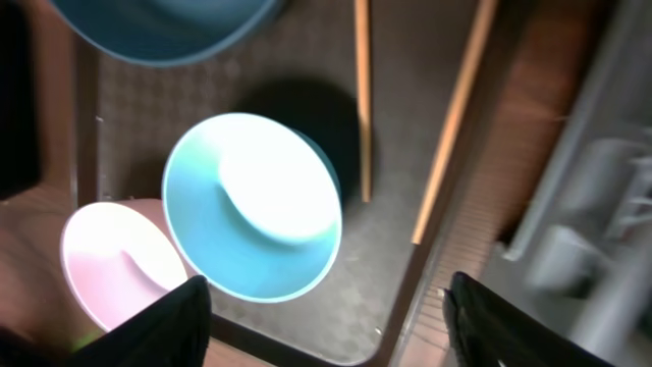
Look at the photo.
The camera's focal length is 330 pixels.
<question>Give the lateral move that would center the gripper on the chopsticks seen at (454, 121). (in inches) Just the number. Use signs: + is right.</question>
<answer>3.0</answer>
